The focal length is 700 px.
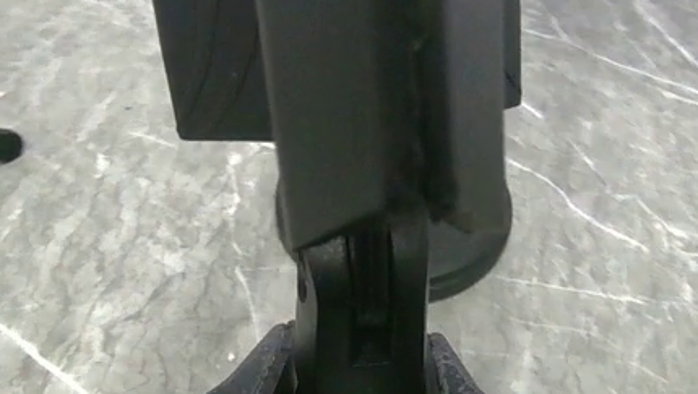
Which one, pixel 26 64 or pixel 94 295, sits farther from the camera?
pixel 26 64

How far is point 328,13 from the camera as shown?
3.27 inches

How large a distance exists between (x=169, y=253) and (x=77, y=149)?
8.9 centimetres

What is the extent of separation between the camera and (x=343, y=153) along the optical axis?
8.7cm

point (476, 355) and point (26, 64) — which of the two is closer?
point (476, 355)

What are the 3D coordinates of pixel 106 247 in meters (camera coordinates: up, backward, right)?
(-0.024, -0.330, -0.112)

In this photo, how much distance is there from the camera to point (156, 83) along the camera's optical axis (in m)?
0.414

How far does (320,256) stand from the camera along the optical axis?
0.107 metres

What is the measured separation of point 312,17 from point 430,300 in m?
0.239

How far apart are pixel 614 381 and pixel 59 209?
10.56 inches

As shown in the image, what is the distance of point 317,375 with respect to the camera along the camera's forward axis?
4.56 inches

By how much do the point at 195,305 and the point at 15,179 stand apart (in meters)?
0.124

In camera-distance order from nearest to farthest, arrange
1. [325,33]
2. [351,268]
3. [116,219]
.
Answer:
[325,33], [351,268], [116,219]

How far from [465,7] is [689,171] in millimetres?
342

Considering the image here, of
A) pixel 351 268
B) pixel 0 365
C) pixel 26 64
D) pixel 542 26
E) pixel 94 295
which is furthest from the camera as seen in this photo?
pixel 542 26

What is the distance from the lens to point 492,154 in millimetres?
88

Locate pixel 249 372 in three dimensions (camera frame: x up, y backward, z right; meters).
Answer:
(-0.029, -0.115, -0.016)

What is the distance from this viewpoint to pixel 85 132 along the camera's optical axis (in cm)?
38.5

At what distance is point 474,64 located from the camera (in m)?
0.085

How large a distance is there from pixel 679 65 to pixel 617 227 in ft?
0.525

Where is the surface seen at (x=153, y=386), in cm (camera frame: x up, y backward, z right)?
(-7.7, -28.1, -7.8)

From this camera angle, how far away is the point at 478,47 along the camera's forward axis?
3.36 inches
